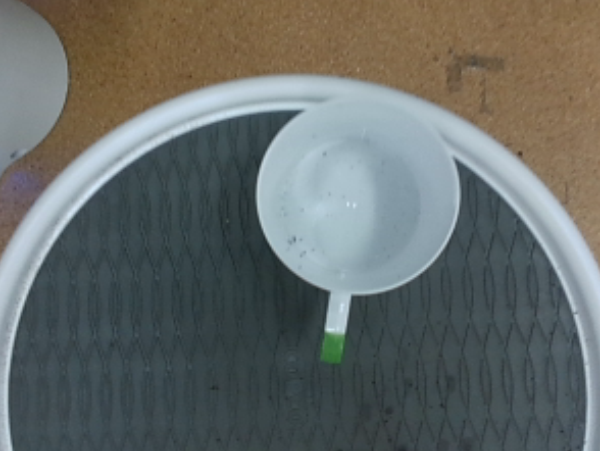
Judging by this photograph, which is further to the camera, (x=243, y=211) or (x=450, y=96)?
(x=450, y=96)

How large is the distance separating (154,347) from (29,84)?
254 mm

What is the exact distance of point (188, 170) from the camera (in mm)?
308

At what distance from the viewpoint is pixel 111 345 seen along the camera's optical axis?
302 millimetres

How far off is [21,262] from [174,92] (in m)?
0.233

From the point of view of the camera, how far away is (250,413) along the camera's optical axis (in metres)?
0.296

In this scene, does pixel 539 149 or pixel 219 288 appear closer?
pixel 219 288

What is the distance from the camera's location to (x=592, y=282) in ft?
0.938

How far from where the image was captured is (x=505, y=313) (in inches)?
11.63

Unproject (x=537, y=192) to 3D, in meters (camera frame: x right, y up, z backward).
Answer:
(0.110, 0.015, -0.291)

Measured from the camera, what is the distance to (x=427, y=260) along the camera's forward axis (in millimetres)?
227

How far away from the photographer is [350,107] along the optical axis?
24.2 centimetres

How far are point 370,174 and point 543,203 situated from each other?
8.1 cm

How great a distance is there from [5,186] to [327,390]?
1.086 ft

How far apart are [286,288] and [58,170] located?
273 millimetres

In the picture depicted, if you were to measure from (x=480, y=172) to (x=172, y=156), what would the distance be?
0.494ft

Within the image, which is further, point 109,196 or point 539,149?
point 539,149

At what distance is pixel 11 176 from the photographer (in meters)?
0.493

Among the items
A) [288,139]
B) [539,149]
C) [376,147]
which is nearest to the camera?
[288,139]

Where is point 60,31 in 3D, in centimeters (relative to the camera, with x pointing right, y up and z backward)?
(-19.2, 15.5, -50.3)

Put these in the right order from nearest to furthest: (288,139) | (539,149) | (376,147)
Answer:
(288,139)
(376,147)
(539,149)

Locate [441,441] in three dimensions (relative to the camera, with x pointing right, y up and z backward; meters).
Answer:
(0.065, -0.100, -0.291)

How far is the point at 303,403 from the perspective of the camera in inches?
11.64
